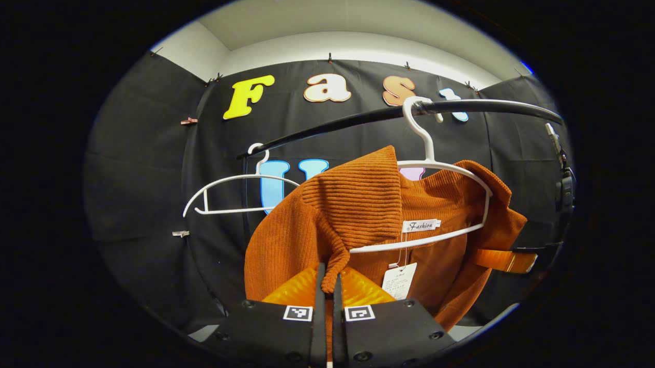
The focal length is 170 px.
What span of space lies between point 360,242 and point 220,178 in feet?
2.779

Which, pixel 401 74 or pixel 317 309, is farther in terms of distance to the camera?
pixel 401 74

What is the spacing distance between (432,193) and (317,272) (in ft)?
0.630

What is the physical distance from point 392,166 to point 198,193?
15.22 inches

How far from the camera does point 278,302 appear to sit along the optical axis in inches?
2.82

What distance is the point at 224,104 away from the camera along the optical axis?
74.6cm

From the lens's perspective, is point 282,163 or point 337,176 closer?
point 337,176

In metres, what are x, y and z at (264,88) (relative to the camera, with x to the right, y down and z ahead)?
(-0.359, -0.623, 0.747)

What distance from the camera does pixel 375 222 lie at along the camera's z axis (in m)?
0.116

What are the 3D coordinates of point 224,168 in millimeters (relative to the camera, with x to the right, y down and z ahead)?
(-531, -96, 729)

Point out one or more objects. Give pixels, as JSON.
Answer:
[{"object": "plain white ceiling", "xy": [359, 19]}]

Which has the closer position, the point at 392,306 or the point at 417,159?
the point at 392,306

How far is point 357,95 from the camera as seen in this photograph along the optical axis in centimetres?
72.9

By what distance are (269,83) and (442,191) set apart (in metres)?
1.001

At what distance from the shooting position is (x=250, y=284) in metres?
0.125

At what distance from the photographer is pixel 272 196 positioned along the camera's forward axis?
27.62 inches

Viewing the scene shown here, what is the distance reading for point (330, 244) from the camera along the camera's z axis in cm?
12.7

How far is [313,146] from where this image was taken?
717 millimetres
